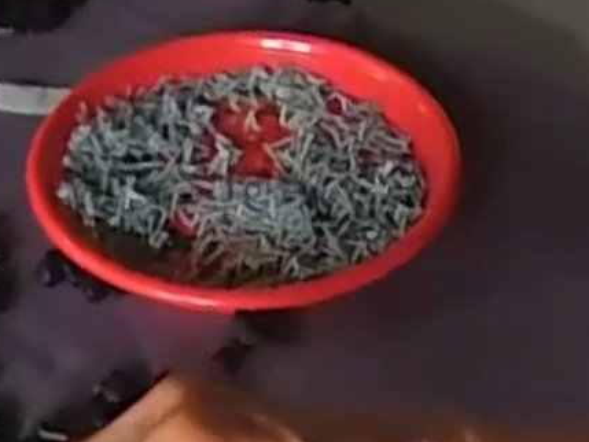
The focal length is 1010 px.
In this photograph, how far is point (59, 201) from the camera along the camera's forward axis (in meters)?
0.55

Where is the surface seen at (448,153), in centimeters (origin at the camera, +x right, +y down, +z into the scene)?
(8.5, -3.8, 56.6)

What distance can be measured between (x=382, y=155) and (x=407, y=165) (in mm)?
19

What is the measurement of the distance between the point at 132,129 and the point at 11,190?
0.08 m

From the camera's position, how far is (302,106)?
0.65 metres

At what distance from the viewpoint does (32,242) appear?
55.3cm

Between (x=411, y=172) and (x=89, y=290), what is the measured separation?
0.20 meters

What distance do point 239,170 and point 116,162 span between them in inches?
2.86

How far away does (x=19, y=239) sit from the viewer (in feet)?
1.83

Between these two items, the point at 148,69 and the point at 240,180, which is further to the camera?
the point at 148,69

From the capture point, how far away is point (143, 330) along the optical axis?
0.51 meters

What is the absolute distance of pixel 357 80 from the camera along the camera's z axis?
0.65 metres

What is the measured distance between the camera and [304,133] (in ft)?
2.05

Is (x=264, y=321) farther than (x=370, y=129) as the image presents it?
No

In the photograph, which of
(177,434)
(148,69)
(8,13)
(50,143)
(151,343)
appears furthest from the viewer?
(8,13)

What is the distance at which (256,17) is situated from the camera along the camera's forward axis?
2.496ft

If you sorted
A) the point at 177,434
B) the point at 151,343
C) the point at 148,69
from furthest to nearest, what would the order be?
the point at 148,69
the point at 151,343
the point at 177,434

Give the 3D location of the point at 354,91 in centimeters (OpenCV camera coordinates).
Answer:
(3.8, -8.3, 65.2)

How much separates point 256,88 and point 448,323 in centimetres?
20.0

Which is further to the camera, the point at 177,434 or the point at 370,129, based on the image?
the point at 370,129

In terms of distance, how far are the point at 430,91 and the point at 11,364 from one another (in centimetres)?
30.3

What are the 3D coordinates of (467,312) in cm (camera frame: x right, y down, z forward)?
(9.9, 5.2, 58.7)

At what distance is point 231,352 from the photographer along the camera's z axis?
0.49 meters
